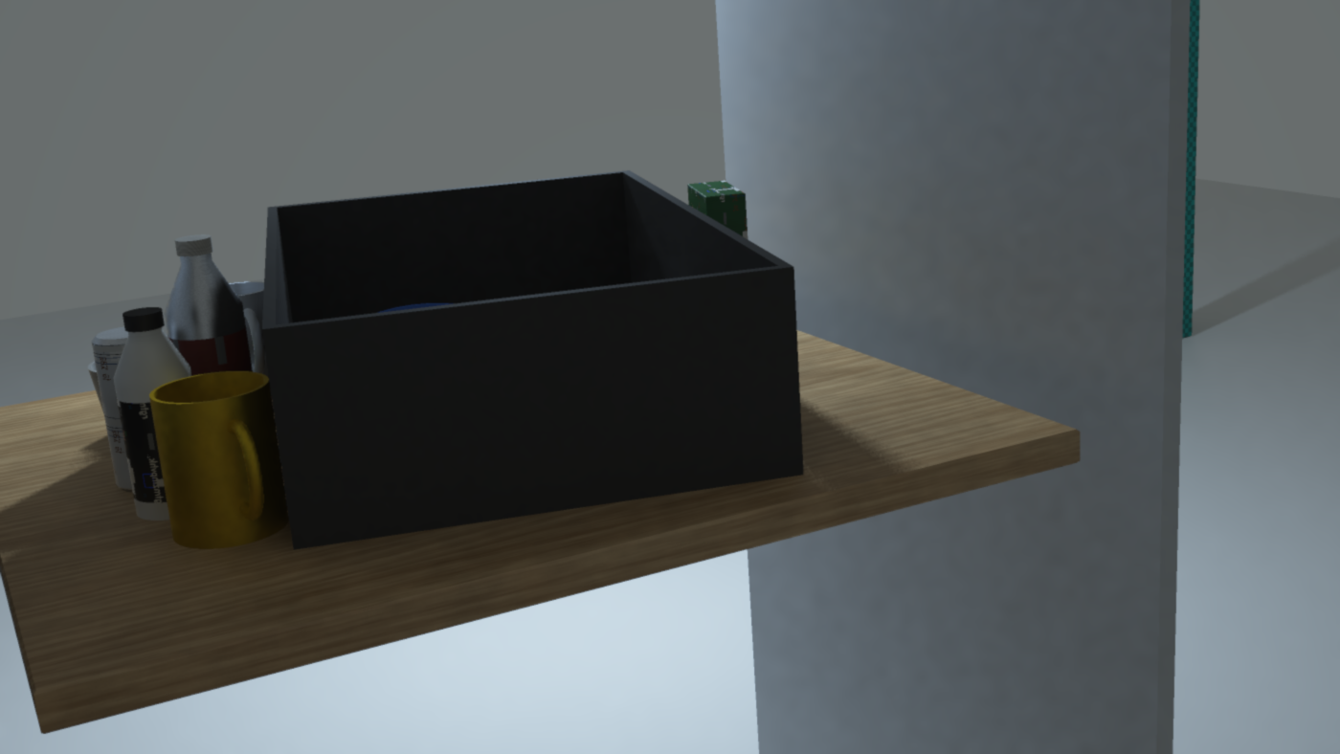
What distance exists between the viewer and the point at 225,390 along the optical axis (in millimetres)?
1229

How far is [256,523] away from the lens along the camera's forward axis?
1.18m

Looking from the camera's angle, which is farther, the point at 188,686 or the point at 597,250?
the point at 597,250

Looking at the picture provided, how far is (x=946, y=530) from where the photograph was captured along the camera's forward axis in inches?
65.38

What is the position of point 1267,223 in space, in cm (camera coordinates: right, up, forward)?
(215.0, 55.3, 559.8)

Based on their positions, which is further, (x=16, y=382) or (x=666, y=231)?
(x=16, y=382)

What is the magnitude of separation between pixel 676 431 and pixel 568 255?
592 millimetres

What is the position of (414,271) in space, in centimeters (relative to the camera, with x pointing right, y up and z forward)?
(-28.3, 11.7, 172.4)

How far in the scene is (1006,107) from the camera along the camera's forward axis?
144.5 cm

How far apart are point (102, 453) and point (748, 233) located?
0.83m

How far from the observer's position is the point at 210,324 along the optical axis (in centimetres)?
131.4

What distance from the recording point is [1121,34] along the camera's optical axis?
129.7 cm

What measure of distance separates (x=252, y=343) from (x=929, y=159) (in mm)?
713

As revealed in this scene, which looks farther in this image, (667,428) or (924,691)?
(924,691)

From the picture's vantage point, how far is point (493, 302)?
1150 millimetres

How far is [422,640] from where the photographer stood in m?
2.67

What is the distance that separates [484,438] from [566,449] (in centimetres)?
6.3
